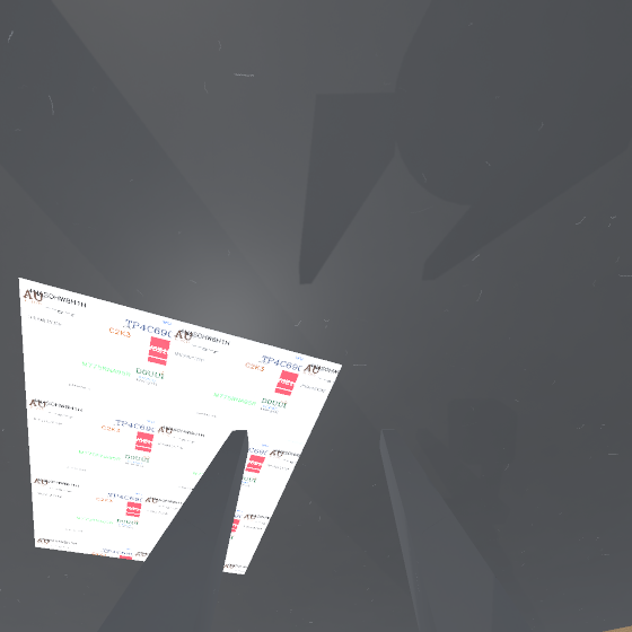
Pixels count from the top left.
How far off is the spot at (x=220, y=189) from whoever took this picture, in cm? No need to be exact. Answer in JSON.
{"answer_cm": 17}
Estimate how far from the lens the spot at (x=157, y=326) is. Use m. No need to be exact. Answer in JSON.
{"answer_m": 0.21}
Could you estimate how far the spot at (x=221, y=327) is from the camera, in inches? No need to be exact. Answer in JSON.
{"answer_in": 8}
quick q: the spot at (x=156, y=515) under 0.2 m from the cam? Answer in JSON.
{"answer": false}
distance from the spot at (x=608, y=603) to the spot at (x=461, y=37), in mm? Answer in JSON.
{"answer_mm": 662}
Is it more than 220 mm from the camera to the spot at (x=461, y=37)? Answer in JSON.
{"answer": false}
